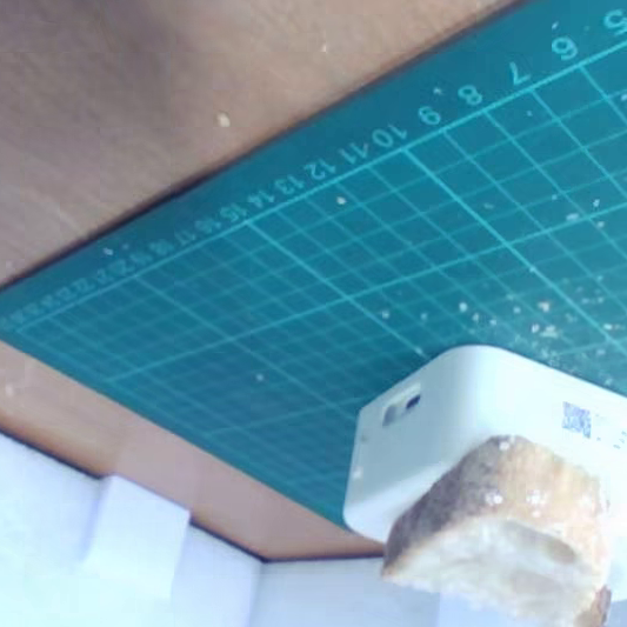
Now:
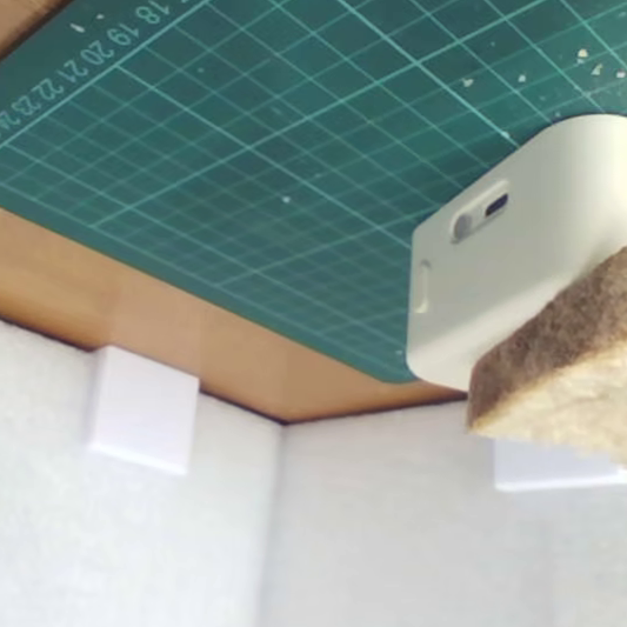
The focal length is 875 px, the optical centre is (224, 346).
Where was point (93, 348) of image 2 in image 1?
[101, 476]
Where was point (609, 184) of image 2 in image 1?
[480, 399]
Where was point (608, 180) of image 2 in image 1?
[480, 396]
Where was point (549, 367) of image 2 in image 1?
[429, 532]
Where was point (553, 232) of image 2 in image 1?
[443, 429]
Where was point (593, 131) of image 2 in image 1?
[472, 359]
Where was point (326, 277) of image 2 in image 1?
[294, 438]
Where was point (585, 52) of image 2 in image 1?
[465, 305]
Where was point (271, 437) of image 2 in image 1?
[250, 570]
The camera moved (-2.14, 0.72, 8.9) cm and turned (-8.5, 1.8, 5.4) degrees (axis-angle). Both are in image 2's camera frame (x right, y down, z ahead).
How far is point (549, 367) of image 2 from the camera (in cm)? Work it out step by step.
Same point in image 1: (429, 532)
Lens distortion: small
Without the rotation = (429, 532) rotated by (8.5, -1.8, -5.4) degrees = (407, 381)
Disparity in x = 407 − 549 = -142 px
Pixels from centre = 407 − 224 = 183 px
Depth = (focal length × move right − pixels from centre × move ahead) ÷ disparity = (875 × (-2.14) − 183 × 8.9) ÷ (-142) = (-1872.5 − 1628.7) ÷ (-142) = -3501.2 ÷ (-142) = 24.7 cm
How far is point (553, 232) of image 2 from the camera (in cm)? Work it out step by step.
Same point in image 1: (443, 429)
Lens distortion: small
Without the rotation = (443, 429) rotated by (8.5, -1.8, -5.4) degrees = (414, 279)
Disparity in x = 414 − 553 = -139 px
Pixels from centre = 414 − 224 = 190 px
Depth = (focal length × move right − pixels from centre × move ahead) ÷ disparity = (875 × (-2.14) − 190 × 8.9) ÷ (-139) = (-1872.5 − 1691) ÷ (-139) = -3563.5 ÷ (-139) = 25.6 cm
